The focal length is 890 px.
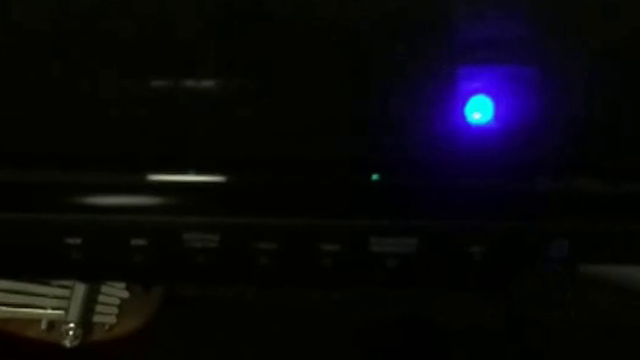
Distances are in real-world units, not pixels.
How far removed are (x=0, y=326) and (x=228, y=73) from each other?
127 millimetres

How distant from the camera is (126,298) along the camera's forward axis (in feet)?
0.85

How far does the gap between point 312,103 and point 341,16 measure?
2.2cm

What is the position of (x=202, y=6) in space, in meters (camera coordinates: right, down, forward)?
(-0.026, -0.037, 0.195)

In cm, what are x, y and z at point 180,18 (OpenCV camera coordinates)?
(-3.0, -3.5, 19.3)

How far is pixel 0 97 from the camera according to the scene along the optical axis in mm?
183

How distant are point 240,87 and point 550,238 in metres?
0.07

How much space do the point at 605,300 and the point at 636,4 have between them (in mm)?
104

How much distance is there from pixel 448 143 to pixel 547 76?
2.6cm

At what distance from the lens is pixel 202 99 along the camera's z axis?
0.607 feet

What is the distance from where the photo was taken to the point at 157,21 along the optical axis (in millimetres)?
193

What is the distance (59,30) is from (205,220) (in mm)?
53

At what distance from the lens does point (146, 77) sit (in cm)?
18.6

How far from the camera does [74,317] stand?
10.03 inches

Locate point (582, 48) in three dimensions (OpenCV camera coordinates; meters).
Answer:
(0.054, -0.027, 0.193)

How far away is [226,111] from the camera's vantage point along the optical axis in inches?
7.25

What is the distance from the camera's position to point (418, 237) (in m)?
0.18

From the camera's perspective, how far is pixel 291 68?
18.9 cm
